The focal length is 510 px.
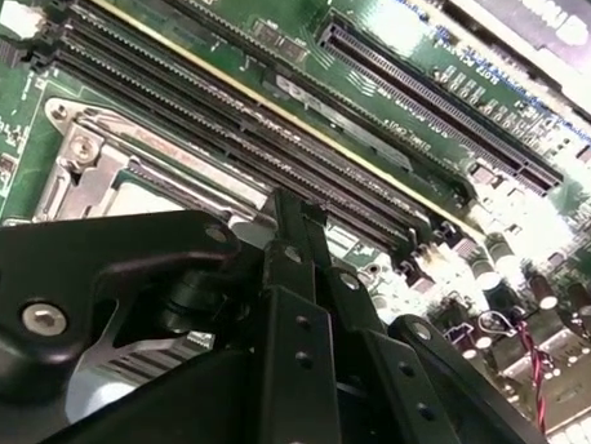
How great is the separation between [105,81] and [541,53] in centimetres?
11.9

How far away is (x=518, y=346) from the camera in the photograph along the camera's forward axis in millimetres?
210

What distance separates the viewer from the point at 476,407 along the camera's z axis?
0.101 meters

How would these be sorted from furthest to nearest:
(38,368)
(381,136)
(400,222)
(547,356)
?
1. (547,356)
2. (400,222)
3. (381,136)
4. (38,368)

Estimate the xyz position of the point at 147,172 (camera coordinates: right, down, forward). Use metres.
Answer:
(-0.051, -0.017, 0.173)

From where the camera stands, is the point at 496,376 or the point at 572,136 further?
the point at 496,376

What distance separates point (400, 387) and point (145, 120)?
12.1 centimetres

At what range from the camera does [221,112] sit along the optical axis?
160 millimetres

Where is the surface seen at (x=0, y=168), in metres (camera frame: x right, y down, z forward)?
(-0.106, -0.019, 0.175)

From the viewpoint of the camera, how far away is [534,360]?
0.607 feet

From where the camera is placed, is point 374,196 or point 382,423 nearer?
point 382,423

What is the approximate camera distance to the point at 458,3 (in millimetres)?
82

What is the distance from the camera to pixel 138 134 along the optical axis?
16.7 cm

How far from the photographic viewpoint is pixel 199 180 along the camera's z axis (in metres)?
0.177

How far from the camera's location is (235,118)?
161 millimetres

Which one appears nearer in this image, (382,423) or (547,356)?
(382,423)

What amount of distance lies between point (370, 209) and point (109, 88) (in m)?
0.094

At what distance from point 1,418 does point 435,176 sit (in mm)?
139

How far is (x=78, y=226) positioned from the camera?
0.293ft

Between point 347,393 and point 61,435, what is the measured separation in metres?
0.050

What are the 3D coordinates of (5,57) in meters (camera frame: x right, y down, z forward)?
(-0.080, -0.045, 0.136)

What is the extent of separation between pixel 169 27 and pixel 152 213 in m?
0.051

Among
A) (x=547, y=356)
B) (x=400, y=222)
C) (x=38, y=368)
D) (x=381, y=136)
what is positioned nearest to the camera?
(x=38, y=368)
